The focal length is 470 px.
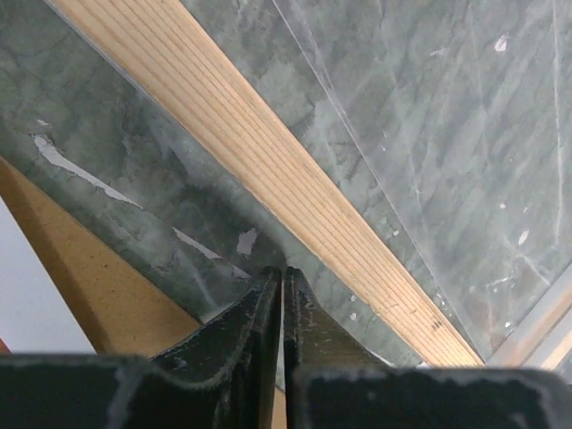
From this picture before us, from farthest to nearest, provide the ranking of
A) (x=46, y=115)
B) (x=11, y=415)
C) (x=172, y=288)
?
(x=172, y=288), (x=46, y=115), (x=11, y=415)

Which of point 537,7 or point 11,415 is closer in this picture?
point 11,415

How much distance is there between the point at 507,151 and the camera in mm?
185

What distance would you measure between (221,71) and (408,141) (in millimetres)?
73

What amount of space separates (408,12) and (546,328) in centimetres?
18.0

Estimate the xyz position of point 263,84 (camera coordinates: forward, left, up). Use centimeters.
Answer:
(12.6, 0.6, 3.5)

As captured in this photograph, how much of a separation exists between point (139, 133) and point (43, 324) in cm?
5.1

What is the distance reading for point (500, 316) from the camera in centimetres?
23.3

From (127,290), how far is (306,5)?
0.089 metres

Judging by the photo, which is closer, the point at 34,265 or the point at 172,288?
the point at 34,265

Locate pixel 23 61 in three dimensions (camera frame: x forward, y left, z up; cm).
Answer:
(9.9, 5.5, 3.2)

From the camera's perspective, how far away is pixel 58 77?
0.103 metres

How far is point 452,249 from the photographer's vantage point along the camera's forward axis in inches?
7.59

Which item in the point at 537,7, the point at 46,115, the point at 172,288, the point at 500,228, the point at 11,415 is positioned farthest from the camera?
the point at 500,228

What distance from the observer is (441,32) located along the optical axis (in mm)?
147

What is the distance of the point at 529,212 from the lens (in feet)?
0.689

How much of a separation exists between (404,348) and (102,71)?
0.534 feet

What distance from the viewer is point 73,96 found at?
0.347 ft

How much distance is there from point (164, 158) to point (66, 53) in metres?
0.032

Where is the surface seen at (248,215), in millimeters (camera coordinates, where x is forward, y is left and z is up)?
(140, 11, 0)

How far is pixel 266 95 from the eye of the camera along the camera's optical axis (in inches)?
5.03

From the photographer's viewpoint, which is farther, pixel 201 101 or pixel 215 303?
pixel 215 303

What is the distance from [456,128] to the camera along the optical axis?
16.7cm
